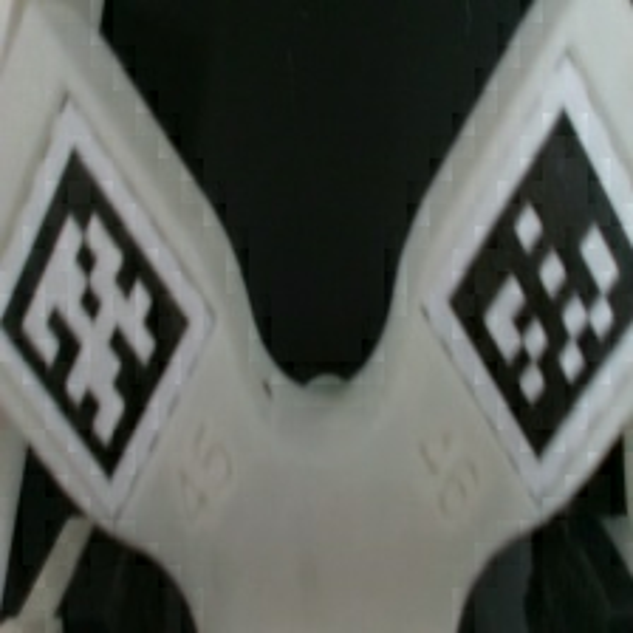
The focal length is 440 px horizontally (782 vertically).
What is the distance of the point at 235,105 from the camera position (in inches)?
5.10

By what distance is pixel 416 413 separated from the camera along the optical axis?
6.3 cm

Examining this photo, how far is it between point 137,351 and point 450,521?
0.047 m

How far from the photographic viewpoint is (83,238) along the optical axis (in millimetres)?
61

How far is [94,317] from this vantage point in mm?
62

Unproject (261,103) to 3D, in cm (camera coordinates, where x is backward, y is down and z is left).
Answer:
(-12.9, -3.4, 1.7)

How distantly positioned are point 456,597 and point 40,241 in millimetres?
66

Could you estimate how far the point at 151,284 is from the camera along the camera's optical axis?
61 millimetres

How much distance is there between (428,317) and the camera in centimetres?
6.1

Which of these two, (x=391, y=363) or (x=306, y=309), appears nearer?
(x=391, y=363)

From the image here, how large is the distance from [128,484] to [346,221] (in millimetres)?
73

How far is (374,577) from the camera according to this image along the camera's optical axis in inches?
2.68

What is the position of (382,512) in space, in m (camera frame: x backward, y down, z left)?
(-0.066, 0.017, -0.009)

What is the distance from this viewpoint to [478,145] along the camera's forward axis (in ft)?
0.199

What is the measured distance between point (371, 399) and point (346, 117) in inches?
2.84

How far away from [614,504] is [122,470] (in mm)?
97

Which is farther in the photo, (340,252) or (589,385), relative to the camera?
(340,252)

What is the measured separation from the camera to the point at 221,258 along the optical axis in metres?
0.067

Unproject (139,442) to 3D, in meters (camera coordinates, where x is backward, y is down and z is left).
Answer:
(-0.065, 0.011, 0.026)

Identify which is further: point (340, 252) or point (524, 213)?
point (340, 252)
